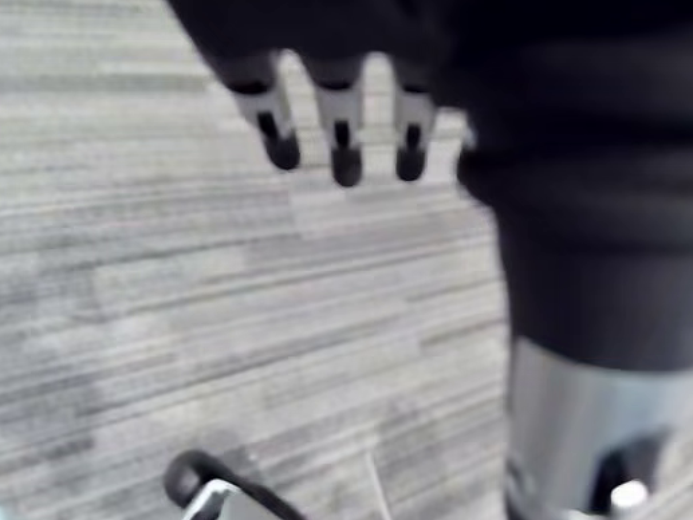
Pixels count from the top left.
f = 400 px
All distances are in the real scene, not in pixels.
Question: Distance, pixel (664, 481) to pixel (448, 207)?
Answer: 578 millimeters

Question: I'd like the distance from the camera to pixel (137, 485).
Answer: 450 millimeters

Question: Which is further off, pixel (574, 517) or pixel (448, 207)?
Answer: pixel (448, 207)

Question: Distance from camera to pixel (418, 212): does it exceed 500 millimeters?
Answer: yep

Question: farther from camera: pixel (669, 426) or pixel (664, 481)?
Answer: pixel (664, 481)

